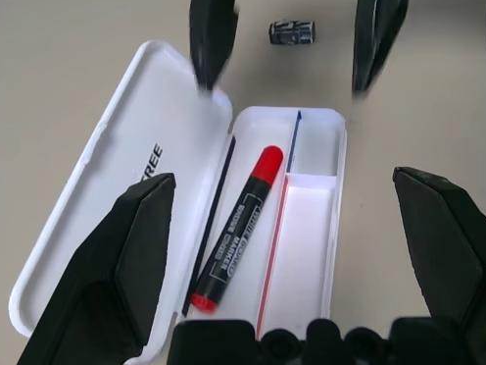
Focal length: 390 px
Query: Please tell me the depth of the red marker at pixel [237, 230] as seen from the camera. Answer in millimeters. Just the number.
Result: 252
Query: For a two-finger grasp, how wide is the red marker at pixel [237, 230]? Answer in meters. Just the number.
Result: 0.017
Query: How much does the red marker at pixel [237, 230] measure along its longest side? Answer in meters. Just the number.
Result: 0.127
